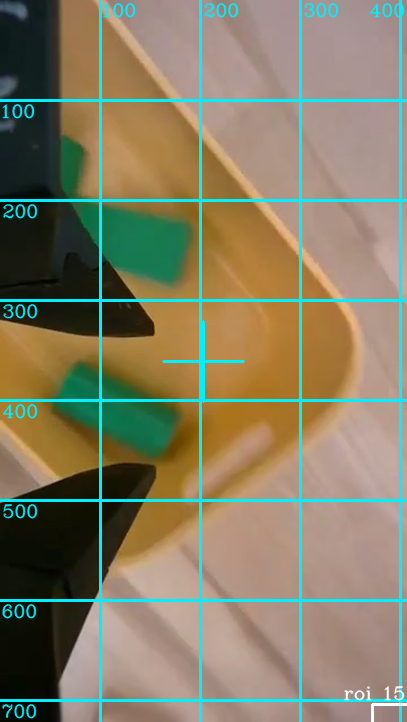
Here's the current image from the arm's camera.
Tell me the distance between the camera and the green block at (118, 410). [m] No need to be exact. 0.19
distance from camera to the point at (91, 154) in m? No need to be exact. 0.18
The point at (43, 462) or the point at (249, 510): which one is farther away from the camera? point at (249, 510)
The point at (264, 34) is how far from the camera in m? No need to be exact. 0.17
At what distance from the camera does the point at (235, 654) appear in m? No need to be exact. 0.25
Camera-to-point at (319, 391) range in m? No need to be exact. 0.14
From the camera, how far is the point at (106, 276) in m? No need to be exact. 0.07
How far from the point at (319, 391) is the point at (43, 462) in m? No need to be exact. 0.12
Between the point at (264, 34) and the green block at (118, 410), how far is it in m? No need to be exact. 0.19
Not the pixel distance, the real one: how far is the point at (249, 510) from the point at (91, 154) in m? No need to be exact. 0.21
